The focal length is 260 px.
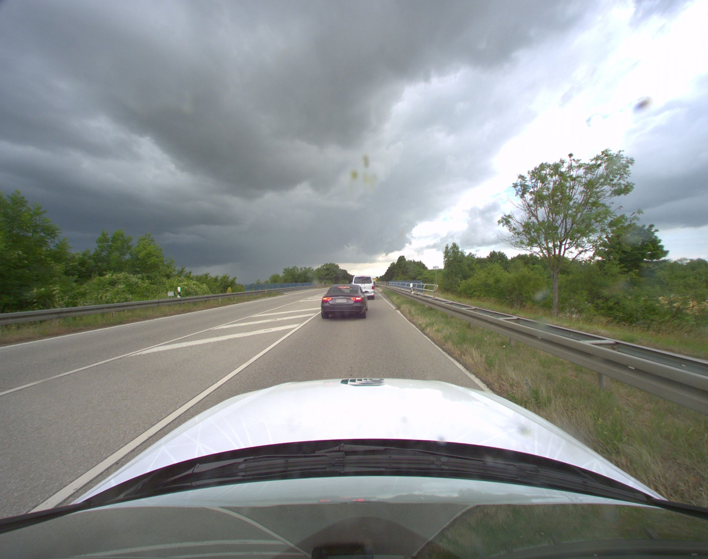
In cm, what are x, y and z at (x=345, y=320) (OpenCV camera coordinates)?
(-53, 163, 1017)

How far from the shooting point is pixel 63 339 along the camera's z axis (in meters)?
7.41

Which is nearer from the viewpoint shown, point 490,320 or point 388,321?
point 490,320

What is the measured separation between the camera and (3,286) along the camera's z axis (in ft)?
31.9

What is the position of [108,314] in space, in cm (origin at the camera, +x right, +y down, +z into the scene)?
(-1171, 169, 1238)

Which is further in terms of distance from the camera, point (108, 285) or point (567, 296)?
point (108, 285)

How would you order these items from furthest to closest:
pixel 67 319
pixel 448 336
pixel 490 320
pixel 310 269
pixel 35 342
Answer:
pixel 310 269
pixel 67 319
pixel 35 342
pixel 448 336
pixel 490 320

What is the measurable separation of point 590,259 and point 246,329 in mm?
12572

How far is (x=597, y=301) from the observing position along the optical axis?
1081cm

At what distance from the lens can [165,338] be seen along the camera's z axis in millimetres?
7345

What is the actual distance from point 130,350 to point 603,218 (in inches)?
622

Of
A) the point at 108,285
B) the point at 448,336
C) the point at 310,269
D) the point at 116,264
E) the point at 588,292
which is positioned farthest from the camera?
the point at 310,269

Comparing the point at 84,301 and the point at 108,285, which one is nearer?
the point at 84,301

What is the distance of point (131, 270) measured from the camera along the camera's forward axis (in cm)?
1772

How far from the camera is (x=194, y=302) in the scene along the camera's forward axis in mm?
15198

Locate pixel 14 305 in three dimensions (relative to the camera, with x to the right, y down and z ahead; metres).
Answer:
(-13.38, 1.06, 10.29)

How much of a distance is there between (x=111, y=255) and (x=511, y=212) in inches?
941

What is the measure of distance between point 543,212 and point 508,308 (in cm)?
488

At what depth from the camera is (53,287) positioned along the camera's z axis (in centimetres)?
1039

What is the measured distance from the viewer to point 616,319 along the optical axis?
9.81 metres

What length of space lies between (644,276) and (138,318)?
5246 centimetres

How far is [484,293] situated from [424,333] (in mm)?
12938

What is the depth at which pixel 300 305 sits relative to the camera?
57.4ft
